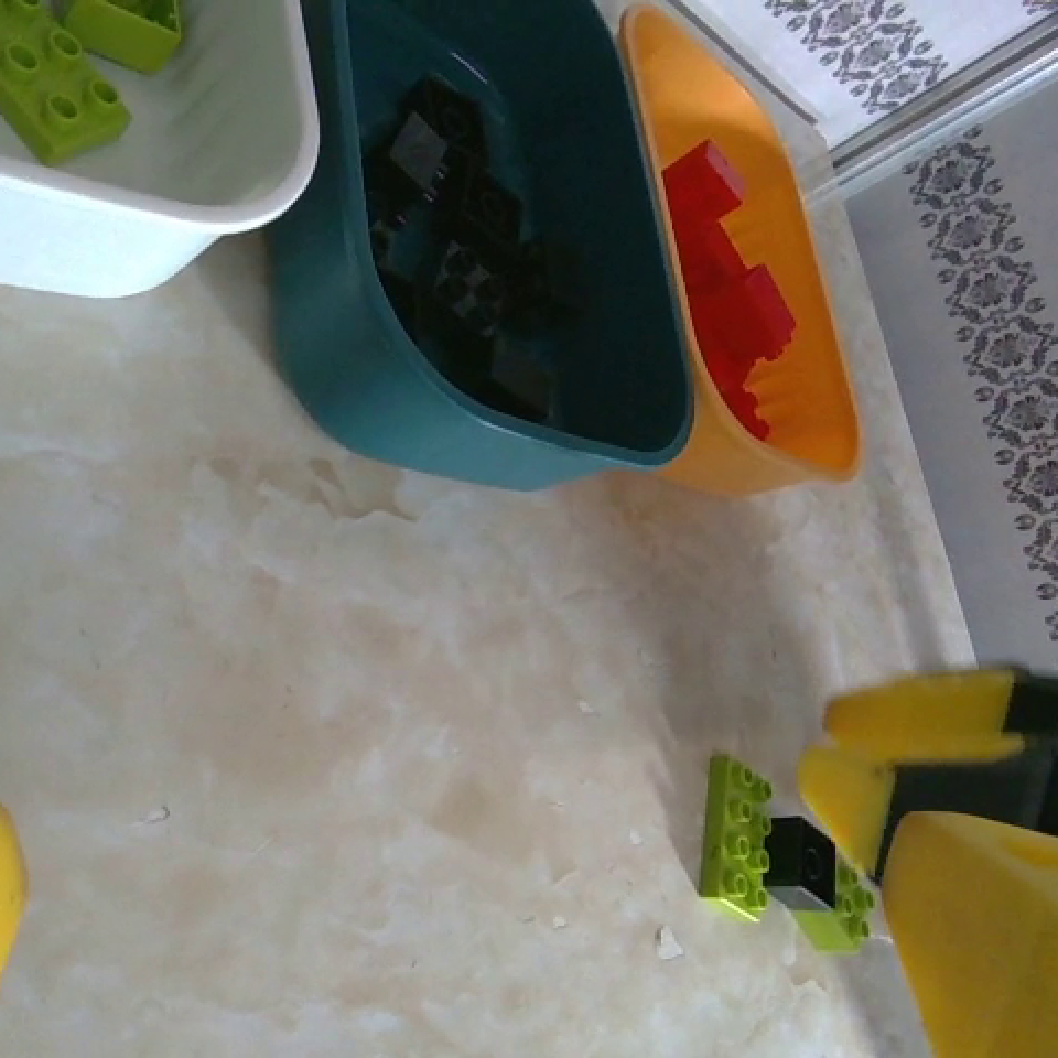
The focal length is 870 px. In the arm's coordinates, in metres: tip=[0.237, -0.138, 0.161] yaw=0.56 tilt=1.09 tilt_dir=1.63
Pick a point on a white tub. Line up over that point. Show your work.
White tub: pixel (212, 159)
Going straight down, the gripper lands at: (1, 892)
Offset right in the picture ≈ 0.008 m
Offset up in the picture ≈ 0.206 m
Picture right, in the arm's axes = (cos(yaw), sin(yaw)) = (cos(0.56), sin(0.56)) = (0.847, 0.531)
Picture up, in the arm's axes = (-sin(yaw), cos(yaw)) = (-0.531, 0.847)
Move = offset right × picture right + offset up × picture up = 0.008 × (0.847, 0.531) + 0.206 × (-0.531, 0.847) = (-0.103, 0.179) m
New position = tip + move = (0.237, -0.138) + (-0.103, 0.179) = (0.134, 0.041) m
Distance to move = √((-0.103)² + 0.179²) = 0.207 m
Lined up before the move (within 0.02 m)? 0.207 ≥ 0.02, so no
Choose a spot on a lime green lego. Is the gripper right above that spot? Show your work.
Lime green lego: pixel (27, 65)
Going straight down, the gripper lands at: (1, 892)
Offset right in the picture ≈ -0.045 m, after correcting for the viewing angle (in raw pixels, the point is right of the landing spot)
Offset up in the picture ≈ 0.214 m
Picture right, in the arm's axes = (cos(yaw), sin(yaw)) = (cos(0.56), sin(0.56)) = (0.847, 0.531)
Picture up, in the arm's axes = (-sin(yaw), cos(yaw)) = (-0.531, 0.847)
Move = offset right × picture right + offset up × picture up = -0.045 × (0.847, 0.531) + 0.214 × (-0.531, 0.847) = (-0.152, 0.157) m
New position = tip + move = (0.237, -0.138) + (-0.152, 0.157) = (0.085, 0.019) m
Distance to move = √((-0.152)² + 0.157²) = 0.219 m
Lined up (within 0.02 m)? 0.219 ≥ 0.02, so no
